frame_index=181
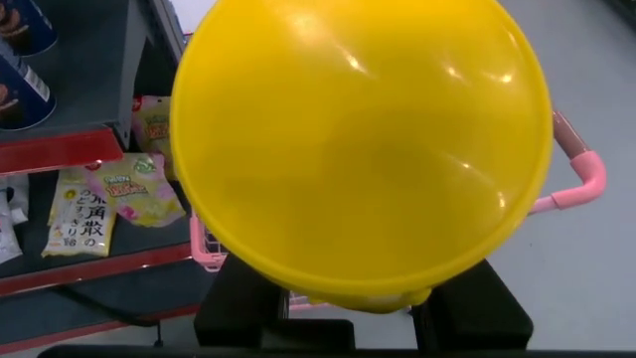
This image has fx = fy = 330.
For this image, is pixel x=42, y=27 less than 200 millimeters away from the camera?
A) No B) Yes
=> A)
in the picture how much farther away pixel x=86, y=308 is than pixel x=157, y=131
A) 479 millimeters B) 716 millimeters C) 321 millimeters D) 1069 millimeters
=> C)
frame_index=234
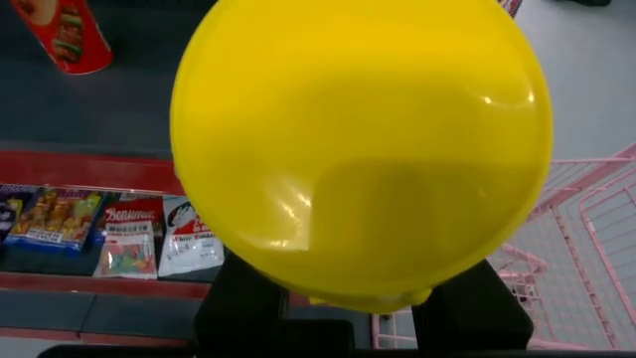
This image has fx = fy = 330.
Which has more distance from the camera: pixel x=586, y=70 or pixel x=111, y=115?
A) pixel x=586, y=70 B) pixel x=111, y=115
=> A)
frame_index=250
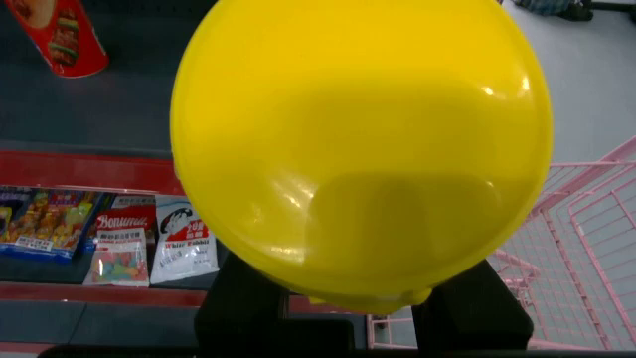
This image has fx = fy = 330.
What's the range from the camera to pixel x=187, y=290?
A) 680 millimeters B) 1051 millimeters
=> A)
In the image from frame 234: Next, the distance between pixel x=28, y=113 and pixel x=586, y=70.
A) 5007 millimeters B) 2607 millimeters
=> B)
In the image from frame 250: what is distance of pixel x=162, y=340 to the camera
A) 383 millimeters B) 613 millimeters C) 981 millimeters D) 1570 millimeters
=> C)
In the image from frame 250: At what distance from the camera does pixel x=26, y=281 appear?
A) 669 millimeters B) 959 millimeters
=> A)
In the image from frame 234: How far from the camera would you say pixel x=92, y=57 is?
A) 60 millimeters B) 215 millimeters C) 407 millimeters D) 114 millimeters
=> C)
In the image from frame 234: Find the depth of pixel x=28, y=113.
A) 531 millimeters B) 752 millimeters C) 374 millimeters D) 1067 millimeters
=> C)
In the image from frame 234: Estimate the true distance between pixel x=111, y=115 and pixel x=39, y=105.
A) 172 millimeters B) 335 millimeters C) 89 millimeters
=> C)
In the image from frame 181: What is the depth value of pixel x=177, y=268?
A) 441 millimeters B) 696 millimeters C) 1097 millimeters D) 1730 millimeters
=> C)
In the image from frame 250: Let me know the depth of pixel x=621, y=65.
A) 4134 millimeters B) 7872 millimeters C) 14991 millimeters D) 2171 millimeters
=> D)
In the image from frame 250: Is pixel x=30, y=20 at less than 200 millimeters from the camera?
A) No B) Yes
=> A)
